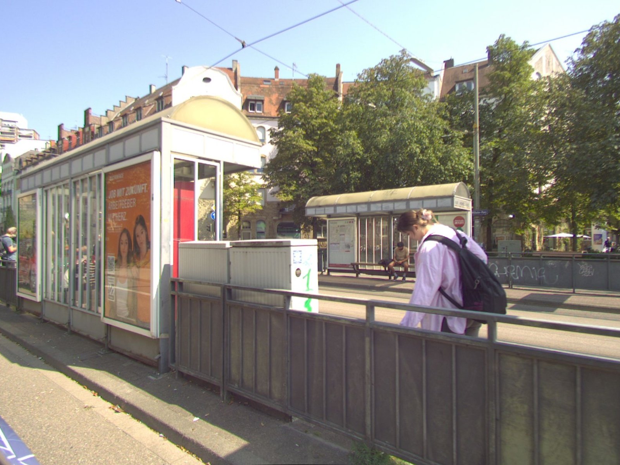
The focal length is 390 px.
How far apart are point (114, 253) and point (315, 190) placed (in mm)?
24833

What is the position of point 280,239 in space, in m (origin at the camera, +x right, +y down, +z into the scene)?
(-0.23, 0.05, 2.92)

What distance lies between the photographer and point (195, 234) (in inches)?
165

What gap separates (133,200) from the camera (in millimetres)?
4126

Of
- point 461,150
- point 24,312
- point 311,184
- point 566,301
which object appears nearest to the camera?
point 24,312

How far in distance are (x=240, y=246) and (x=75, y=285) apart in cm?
356

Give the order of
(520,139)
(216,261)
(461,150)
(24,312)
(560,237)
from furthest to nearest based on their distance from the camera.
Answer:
(560,237)
(461,150)
(520,139)
(24,312)
(216,261)

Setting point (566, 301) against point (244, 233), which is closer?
point (244, 233)

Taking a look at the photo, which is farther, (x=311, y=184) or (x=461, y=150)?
(x=311, y=184)

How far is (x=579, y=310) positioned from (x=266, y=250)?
25.6ft

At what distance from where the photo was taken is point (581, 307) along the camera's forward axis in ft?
26.6

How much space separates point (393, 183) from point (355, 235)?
1055cm

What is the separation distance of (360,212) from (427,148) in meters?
14.5

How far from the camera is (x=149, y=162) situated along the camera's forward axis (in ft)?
13.0

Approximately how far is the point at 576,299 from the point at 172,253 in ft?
27.9

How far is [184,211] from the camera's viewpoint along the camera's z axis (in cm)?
433

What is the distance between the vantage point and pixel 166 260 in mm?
3879

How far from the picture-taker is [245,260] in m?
3.19

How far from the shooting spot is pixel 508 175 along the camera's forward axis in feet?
73.0

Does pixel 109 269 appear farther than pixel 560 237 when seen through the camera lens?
No

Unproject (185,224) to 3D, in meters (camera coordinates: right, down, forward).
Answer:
(-1.42, -0.09, 4.34)

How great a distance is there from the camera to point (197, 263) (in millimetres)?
3602

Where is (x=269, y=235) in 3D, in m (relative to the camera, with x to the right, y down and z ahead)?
(-0.33, 0.02, 3.12)
